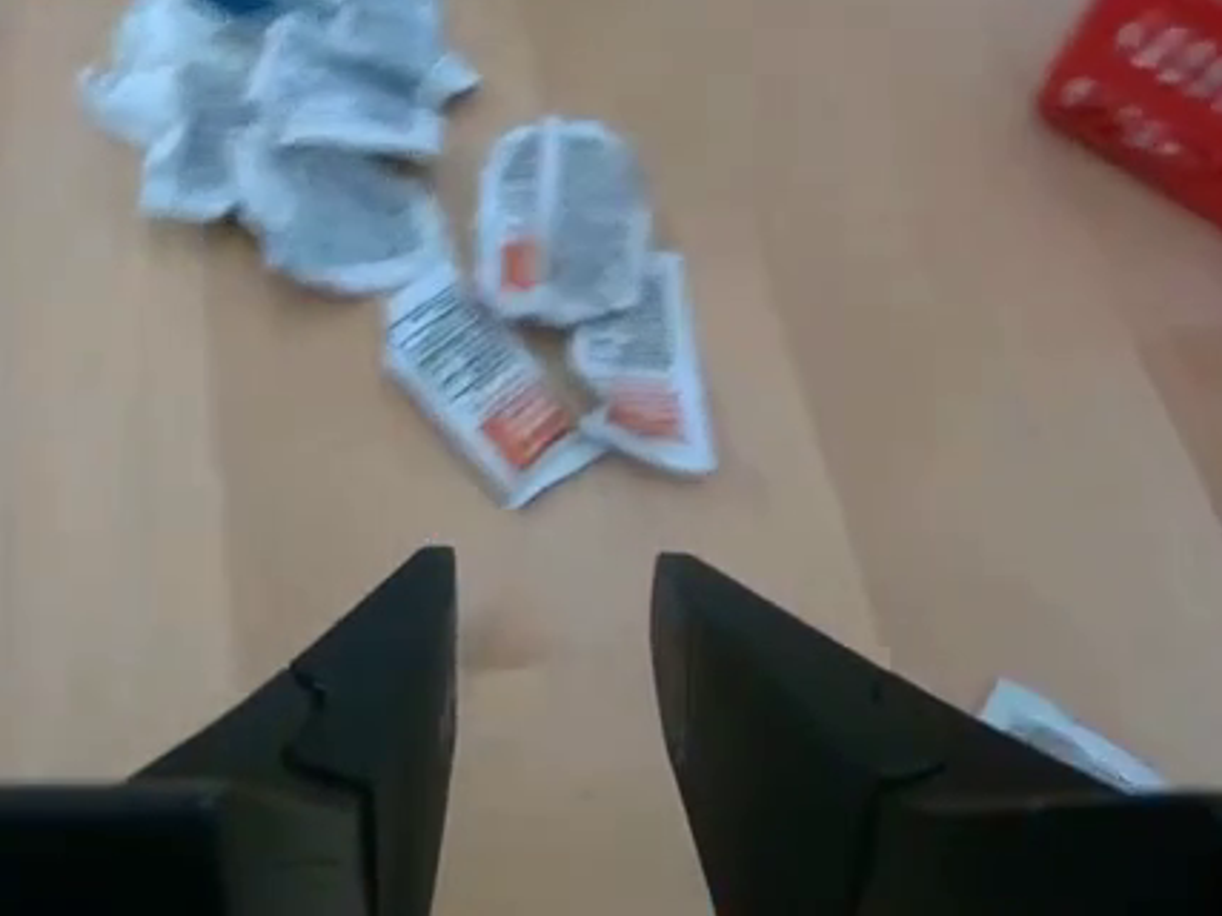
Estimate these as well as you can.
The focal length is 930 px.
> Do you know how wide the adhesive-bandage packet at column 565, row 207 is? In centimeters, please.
Somewhere near 4.3 cm.
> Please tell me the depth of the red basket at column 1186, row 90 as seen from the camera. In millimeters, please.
I'd estimate 231 mm.
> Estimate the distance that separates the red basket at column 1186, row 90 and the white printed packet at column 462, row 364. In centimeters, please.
About 19.5 cm, straight-line.
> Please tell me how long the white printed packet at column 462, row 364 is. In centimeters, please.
5.9 cm or so.
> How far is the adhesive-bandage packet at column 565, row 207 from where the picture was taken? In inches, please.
8.9 in.
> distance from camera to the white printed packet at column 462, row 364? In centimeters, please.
Approximately 21.7 cm.
